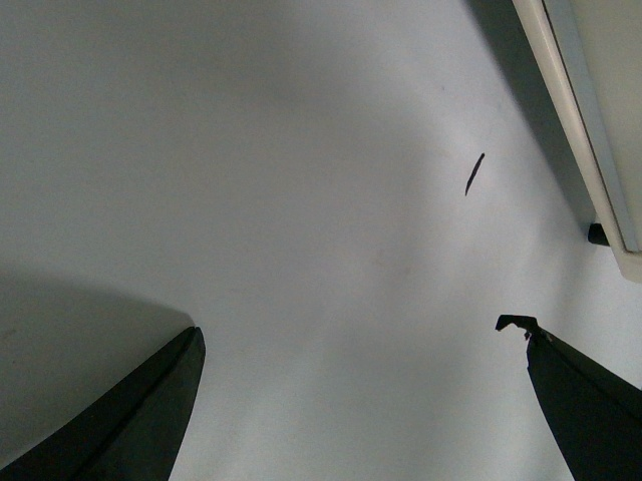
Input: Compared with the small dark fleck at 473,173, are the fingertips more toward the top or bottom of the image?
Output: bottom
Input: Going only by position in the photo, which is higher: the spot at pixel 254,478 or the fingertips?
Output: the fingertips
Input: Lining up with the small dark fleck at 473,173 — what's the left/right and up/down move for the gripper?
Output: right: 61 millimetres and up: 8 millimetres
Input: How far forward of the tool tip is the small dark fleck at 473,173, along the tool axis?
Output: 95 millimetres
